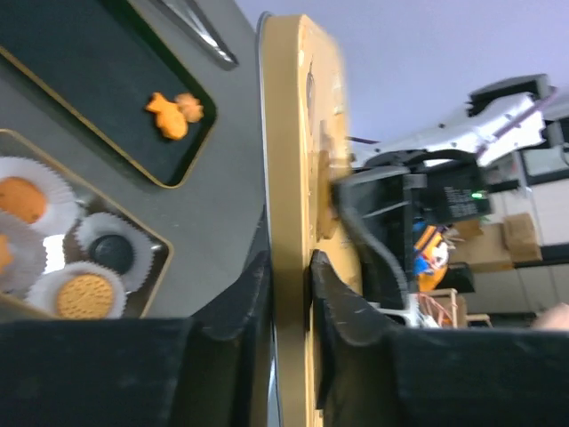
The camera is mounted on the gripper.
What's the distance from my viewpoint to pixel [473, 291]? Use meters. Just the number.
2.896

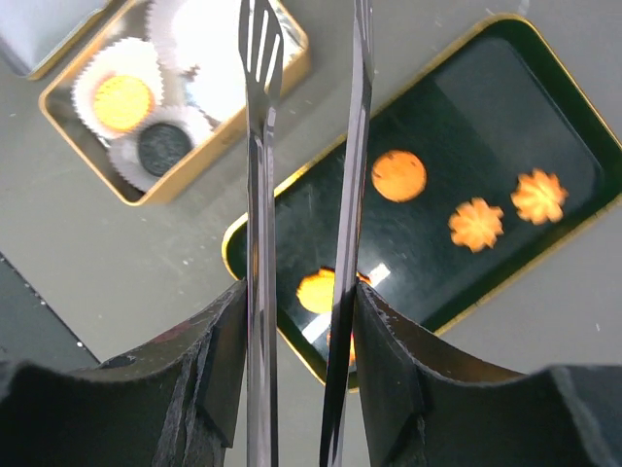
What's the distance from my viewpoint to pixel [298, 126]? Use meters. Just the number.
0.336

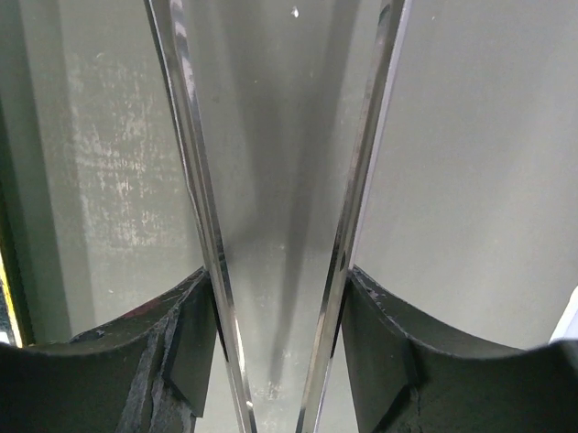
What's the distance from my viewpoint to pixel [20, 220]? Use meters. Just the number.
0.135

